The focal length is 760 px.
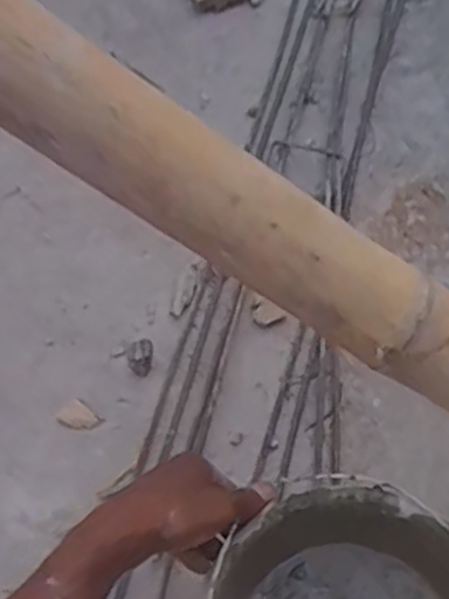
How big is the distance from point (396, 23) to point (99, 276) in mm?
547

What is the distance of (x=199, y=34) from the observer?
1120 millimetres

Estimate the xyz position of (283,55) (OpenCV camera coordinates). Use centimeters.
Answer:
(8.4, -31.2, 108.9)

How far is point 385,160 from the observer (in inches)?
38.99

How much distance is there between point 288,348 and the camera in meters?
0.845

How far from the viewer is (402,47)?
3.555 feet

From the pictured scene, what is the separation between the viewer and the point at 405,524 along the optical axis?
584 mm

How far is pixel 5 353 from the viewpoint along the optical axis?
875mm

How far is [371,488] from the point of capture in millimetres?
593

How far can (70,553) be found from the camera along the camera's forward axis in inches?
17.35

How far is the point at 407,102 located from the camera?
1.037 meters

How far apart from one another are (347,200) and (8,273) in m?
0.405

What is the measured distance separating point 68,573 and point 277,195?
0.286m

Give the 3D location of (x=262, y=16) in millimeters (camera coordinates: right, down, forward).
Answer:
(58, -370, 1129)

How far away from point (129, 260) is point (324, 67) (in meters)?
0.386

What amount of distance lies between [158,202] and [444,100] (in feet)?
1.991

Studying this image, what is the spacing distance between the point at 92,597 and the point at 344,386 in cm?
44.5

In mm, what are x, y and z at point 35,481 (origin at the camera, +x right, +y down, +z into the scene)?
(-194, 189, 783)
